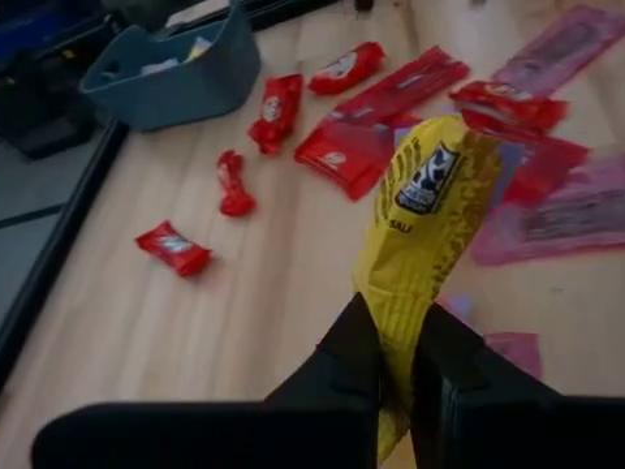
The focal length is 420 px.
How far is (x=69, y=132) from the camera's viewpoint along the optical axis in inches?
102.51

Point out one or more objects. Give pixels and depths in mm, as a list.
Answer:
- yellow candy packet (422, 223): 75 mm

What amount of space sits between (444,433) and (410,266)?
0.095 feet

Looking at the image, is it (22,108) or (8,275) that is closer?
(8,275)

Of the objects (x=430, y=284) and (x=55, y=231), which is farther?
(x=55, y=231)

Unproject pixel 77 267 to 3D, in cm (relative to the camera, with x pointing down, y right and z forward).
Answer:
(3.5, -24.3, 45.0)

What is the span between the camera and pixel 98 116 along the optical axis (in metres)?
2.522

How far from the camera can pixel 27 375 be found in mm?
385

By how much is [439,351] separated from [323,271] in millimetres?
247

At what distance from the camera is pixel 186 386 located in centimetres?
30.9

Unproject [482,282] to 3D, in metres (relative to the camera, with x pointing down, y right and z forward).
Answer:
(0.030, 0.108, 0.261)

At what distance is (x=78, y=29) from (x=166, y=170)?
2198 mm

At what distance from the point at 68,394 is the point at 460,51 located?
0.462 metres

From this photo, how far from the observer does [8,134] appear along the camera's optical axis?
268.9cm

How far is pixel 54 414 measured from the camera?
1.134ft

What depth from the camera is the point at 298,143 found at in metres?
0.420

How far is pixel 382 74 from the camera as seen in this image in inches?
16.89

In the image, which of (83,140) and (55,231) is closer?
(55,231)
